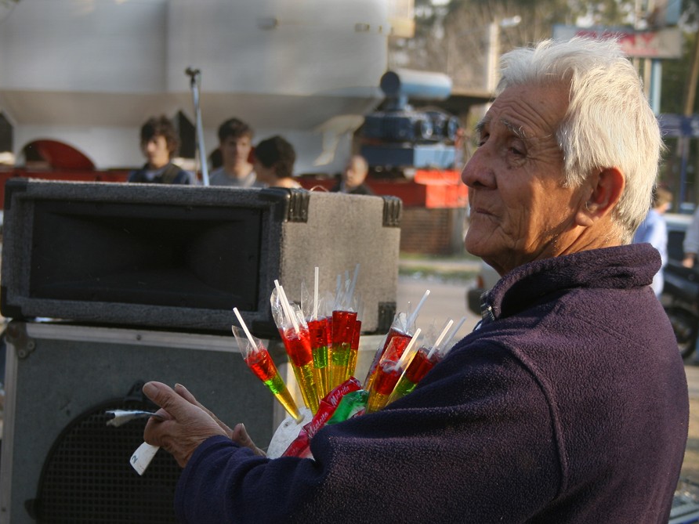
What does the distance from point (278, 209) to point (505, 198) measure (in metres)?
0.96

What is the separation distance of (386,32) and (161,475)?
508 centimetres

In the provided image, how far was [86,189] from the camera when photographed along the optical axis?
2492mm

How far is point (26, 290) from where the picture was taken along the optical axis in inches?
101

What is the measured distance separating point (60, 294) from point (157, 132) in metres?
2.98

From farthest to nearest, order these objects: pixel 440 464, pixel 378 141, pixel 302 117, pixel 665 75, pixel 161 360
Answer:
pixel 665 75 > pixel 378 141 > pixel 302 117 > pixel 161 360 > pixel 440 464

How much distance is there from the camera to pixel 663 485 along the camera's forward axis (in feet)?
4.58

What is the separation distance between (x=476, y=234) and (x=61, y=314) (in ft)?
4.60

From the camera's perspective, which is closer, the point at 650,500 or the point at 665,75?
the point at 650,500

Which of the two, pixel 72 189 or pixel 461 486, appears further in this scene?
pixel 72 189

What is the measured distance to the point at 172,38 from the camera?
270 inches

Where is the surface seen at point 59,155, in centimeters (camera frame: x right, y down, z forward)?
(-232, -85, 764)

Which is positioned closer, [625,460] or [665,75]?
[625,460]

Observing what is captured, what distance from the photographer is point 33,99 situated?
708 centimetres

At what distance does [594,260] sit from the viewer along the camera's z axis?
4.58ft

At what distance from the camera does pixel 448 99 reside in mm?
20252

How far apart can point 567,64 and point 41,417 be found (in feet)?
5.74

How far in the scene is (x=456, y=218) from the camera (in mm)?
21835

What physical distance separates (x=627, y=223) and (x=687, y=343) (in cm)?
757

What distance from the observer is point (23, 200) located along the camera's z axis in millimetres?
2546

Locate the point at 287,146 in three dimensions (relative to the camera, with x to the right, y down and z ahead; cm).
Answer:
(-33, -62, 514)

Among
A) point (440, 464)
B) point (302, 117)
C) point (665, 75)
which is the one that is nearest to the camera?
point (440, 464)

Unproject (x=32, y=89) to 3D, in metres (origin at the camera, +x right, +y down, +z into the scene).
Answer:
(-2.31, -1.26, 6.95)
